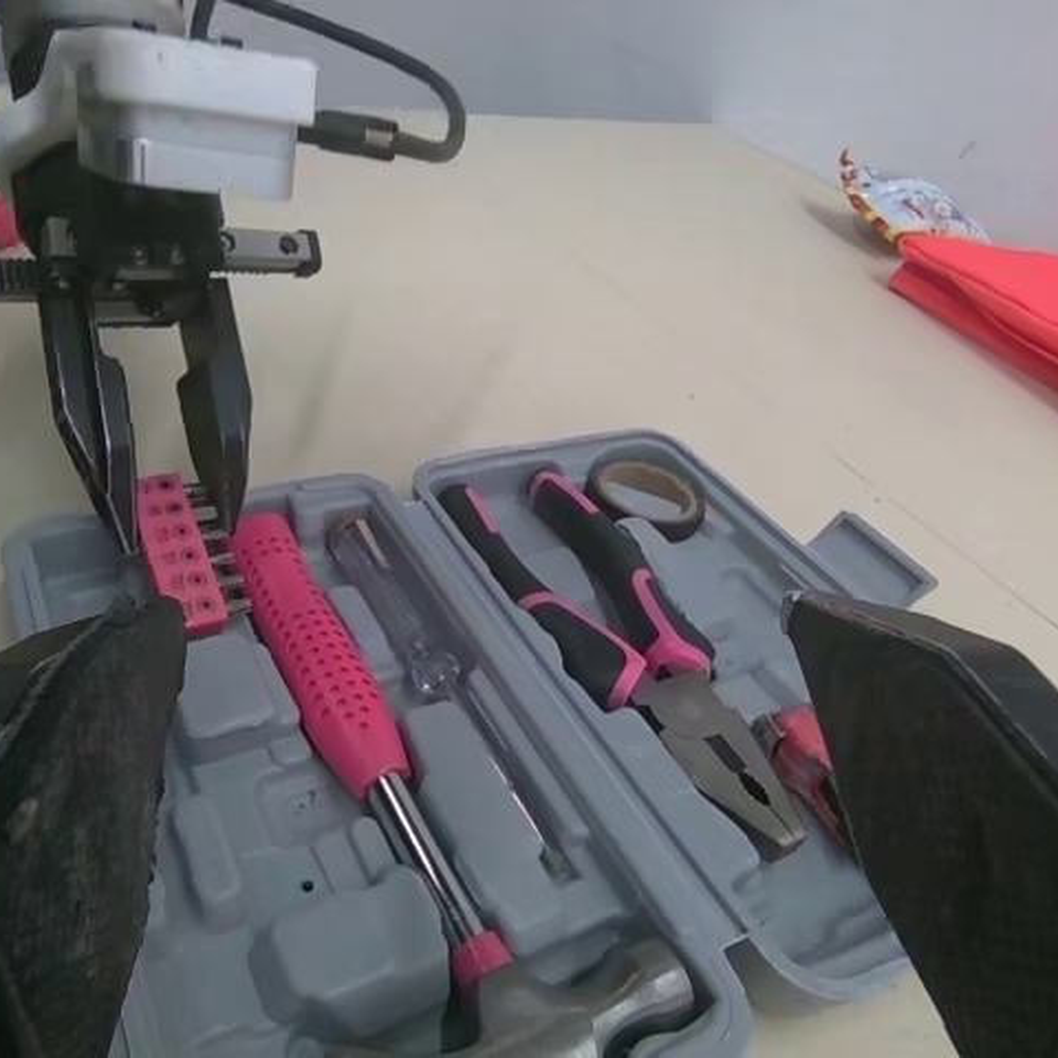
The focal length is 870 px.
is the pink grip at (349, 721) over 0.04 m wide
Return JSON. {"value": false}
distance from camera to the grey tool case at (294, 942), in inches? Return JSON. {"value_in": 6.8}
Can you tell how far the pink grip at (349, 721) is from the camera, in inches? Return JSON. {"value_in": 8.4}
